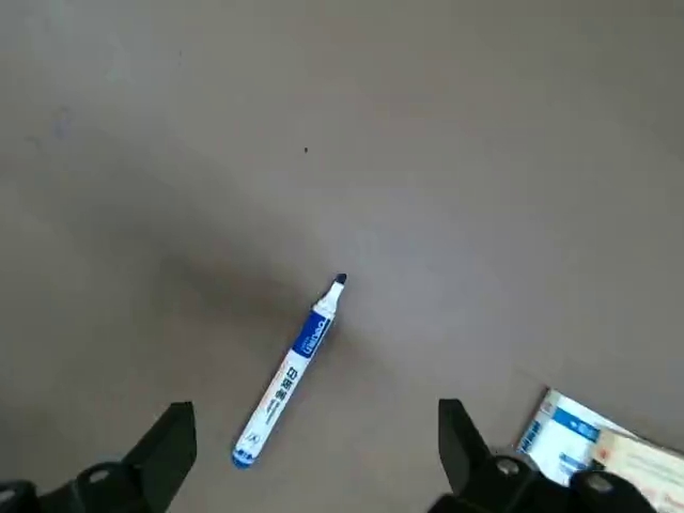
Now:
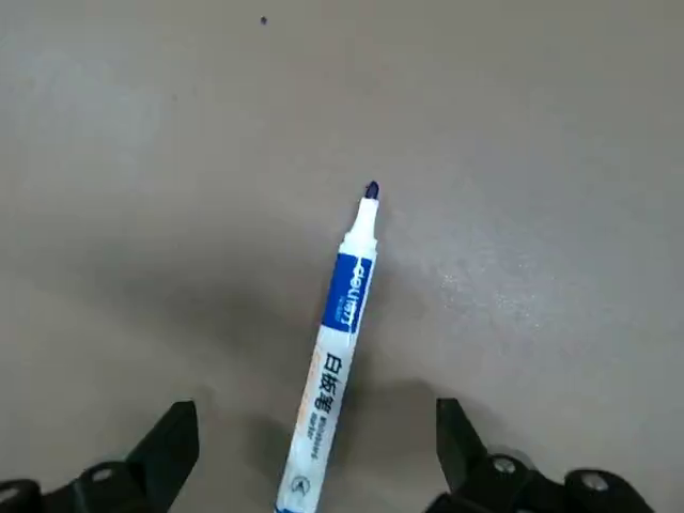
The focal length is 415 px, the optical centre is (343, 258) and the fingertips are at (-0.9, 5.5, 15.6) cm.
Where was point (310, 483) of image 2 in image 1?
[260, 437]
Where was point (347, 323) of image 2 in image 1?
[307, 352]
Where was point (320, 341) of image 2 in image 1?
[287, 358]
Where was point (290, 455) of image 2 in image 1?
[251, 420]
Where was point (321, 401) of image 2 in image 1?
[280, 393]
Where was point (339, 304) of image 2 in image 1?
[304, 340]
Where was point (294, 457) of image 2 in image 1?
[254, 422]
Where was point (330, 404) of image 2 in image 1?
[285, 395]
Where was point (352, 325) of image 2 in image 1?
[309, 354]
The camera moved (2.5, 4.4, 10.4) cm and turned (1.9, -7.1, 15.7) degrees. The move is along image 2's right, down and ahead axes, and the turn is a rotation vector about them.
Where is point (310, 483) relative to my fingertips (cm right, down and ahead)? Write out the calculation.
Match in image 1: (260, 437)
Lens distortion: small
With the camera's turn undone = (260, 437) rotated by (-1.9, 7.1, -15.7) degrees = (364, 461)
Shift in x = 364 − 310 = 54 px
Pixels from centre = 364 − 343 = 21 px
Depth = (focal length × move right − pixels from centre × move ahead) / shift = (415 × 2.5 − 21 × 10.4) / 54 = (1037.5 − 218.4) / 54 = 819.1 / 54 = 15.2 cm
Right of the camera = (x − centre x) × depth / focal length = (310 − 343) × 15.2 / 415 = -1.2 cm
Down from the camera = (y − centre y) × depth / focal length = (483 − 258) × 15.2 / 415 = 8.2 cm
From the fingertips = (right, down, depth) − fingertips = (-1.2, 8.2, 15.2) − (-0.9, 5.5, 15.6) = (-0.3, 2.7, -0.4) cm
Would the fingertips close on that exact spot? no
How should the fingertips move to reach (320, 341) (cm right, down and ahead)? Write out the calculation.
Match in image 1: (287, 358)
Lens distortion: small
With the camera's turn undone = (287, 358) rotated by (-1.9, 7.1, -15.7) degrees = (369, 377)
Shift in x = 369 − 320 = 49 px
Pixels from centre = 369 − 343 = 26 px
Depth = (focal length × move right − pixels from centre × move ahead) / shift = (415 × 2.5 − 26 × 10.4) / 49 = (1037.5 − 270.4) / 49 = 767.1 / 49 = 15.7 cm
Right of the camera = (x − centre x) × depth / focal length = (320 − 343) × 15.7 / 415 = -0.9 cm
Down from the camera = (y − centre y) × depth / focal length = (341 − 258) × 15.7 / 415 = 3.1 cm
From the fingertips = (right, down, depth) − fingertips = (-0.9, 3.1, 15.7) − (-0.9, 5.5, 15.6) = (0.0, -2.4, 0.1) cm
Would the fingertips close on that exact spot? no
